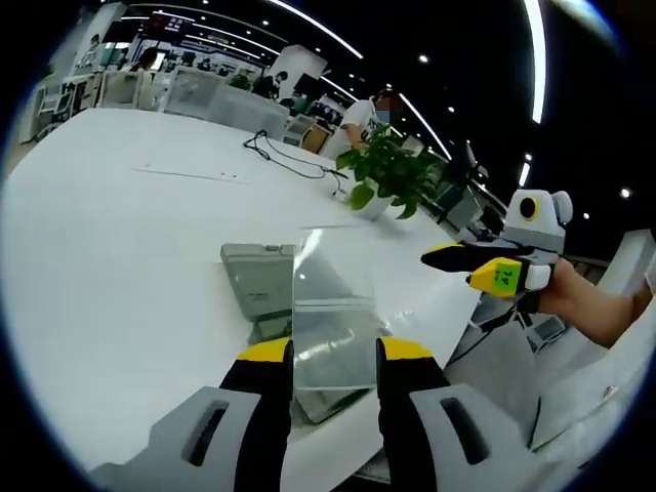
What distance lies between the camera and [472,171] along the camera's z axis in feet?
5.49

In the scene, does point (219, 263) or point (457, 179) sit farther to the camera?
point (457, 179)

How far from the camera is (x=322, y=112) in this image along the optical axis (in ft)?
14.77

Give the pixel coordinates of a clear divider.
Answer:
(333, 306)

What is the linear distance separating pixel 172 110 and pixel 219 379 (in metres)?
1.77

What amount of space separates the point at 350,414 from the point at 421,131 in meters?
5.83

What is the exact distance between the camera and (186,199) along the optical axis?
0.32 m

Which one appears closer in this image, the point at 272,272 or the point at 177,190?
the point at 272,272

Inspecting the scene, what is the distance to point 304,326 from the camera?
13.1 centimetres

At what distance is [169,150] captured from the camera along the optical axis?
1.325ft

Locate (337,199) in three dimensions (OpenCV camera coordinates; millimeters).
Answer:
(18, -158, 734)

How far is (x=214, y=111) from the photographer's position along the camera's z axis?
808 millimetres

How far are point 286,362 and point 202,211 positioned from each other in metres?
0.33

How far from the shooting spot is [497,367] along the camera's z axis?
0.24 meters

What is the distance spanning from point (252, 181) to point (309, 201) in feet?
0.55

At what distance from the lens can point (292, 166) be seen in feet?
2.56

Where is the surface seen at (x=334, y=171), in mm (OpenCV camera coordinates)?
(11, -361, 1019)

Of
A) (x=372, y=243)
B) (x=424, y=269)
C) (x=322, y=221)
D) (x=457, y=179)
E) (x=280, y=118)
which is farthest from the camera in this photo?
(x=457, y=179)
